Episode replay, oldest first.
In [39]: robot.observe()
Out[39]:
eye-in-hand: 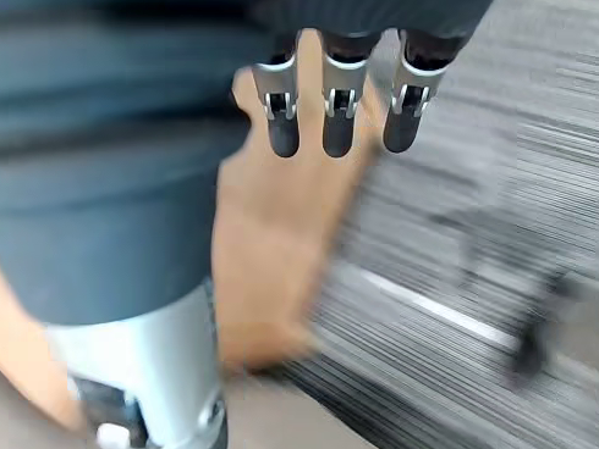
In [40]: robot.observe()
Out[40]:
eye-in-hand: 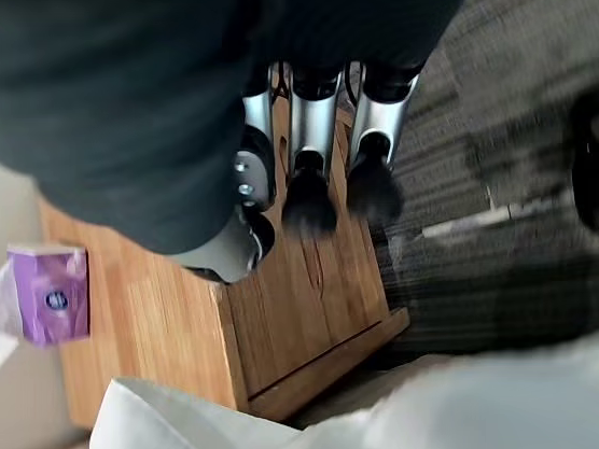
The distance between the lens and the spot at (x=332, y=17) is 0.069 metres.
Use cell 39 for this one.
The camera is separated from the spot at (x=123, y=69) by 0.049 metres.
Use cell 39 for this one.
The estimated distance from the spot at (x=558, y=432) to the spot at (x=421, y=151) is 0.493 metres.
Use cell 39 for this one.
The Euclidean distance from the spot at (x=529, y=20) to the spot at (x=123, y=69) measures 0.790 metres.
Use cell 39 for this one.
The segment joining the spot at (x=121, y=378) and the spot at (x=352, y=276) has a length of 0.631 metres.
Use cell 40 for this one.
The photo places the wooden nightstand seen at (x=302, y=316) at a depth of 0.431 metres.
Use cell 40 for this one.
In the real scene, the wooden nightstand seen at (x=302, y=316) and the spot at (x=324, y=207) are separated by 0.344 metres, point to point.
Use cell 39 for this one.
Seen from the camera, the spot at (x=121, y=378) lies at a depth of 0.084 metres.
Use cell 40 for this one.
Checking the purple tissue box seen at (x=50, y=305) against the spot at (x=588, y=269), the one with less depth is the purple tissue box seen at (x=50, y=305).
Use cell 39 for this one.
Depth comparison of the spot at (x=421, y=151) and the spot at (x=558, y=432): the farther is the spot at (x=421, y=151).
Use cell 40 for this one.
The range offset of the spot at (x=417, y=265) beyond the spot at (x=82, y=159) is 0.631 metres.
